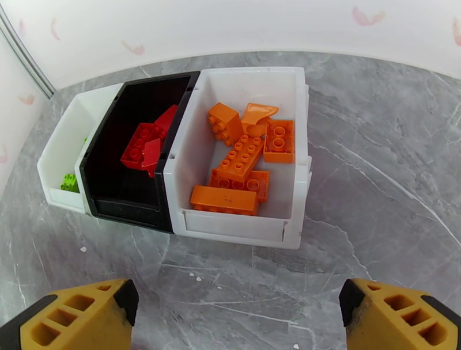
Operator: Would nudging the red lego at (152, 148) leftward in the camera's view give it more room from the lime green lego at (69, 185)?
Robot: no
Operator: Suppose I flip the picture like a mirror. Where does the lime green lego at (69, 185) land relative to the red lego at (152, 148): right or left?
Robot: right
